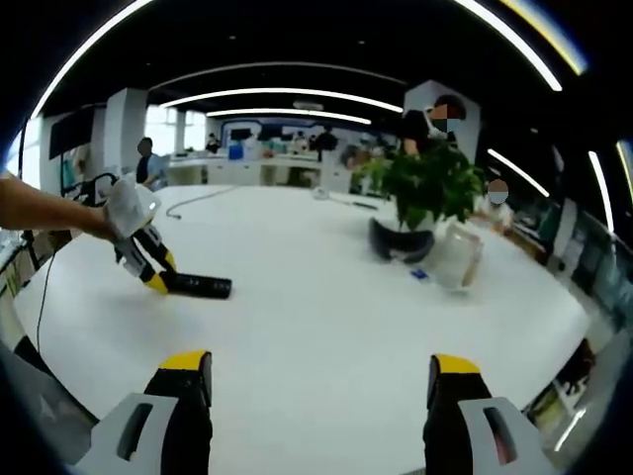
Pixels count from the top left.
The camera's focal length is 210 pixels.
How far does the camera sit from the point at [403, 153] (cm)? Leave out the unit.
50.2
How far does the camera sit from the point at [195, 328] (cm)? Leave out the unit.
24.9
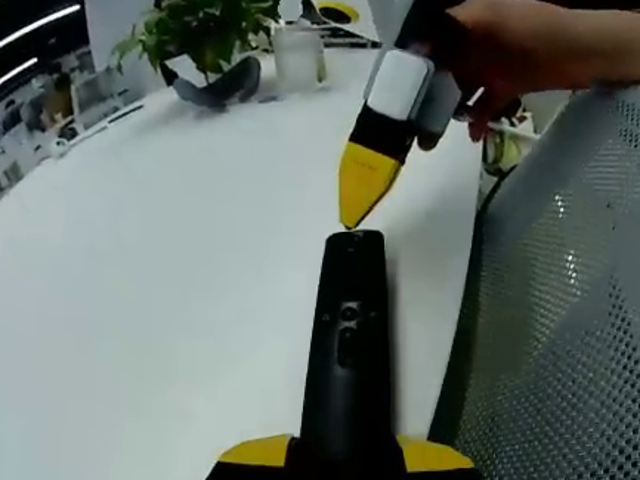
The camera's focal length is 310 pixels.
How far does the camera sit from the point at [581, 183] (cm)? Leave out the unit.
12.6
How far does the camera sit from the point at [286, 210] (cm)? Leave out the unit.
25.0
